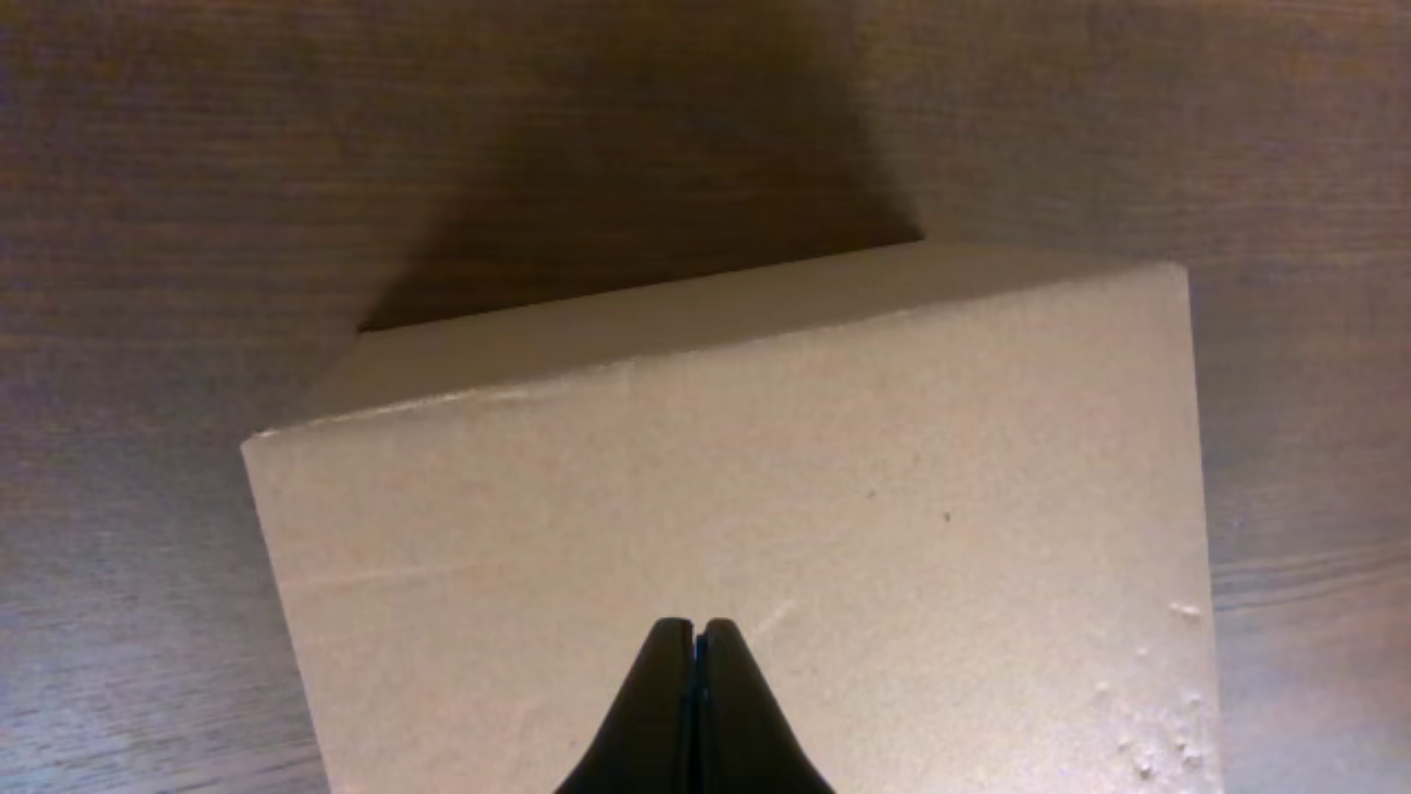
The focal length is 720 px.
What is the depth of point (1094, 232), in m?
0.275
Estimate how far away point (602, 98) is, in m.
0.213
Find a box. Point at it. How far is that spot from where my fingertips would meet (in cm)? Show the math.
Where the fingertips would meet: at (701, 652), depth ≈ 9.5 cm
Box: at (849, 451), depth ≈ 14.4 cm
Forward = object depth - fingertip depth = 14.4 - 9.5 = 4.9 cm
Right of the fingertips ≈ 2.9 cm
Down from the fingertips ≈ -2.3 cm
Distance = √(forward² + right² + down²) = √(4.9² + 2.9² + (-2.3)²) = 6.1 cm
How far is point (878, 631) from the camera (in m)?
0.149
